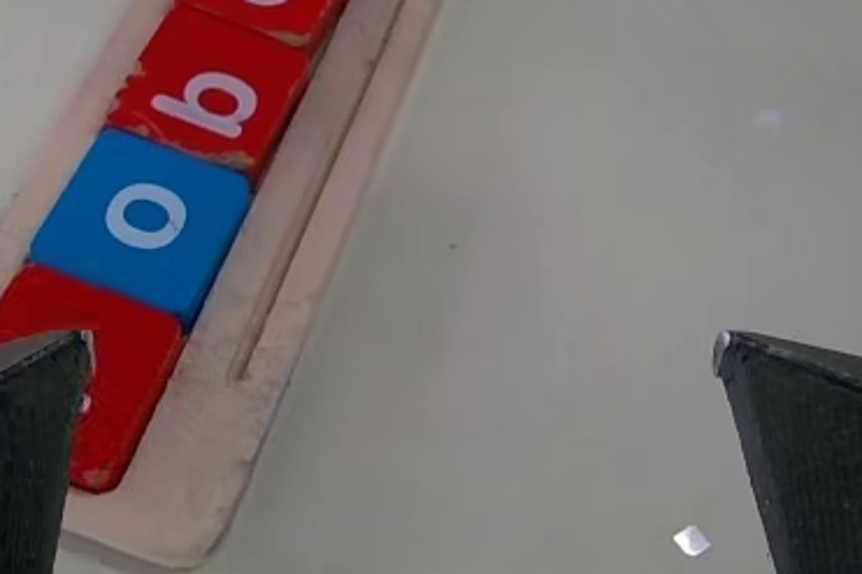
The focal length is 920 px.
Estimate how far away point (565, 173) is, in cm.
18.6
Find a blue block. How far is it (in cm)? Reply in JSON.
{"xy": [145, 221], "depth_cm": 16.4}
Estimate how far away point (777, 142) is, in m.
0.193
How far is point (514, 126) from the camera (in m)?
0.191
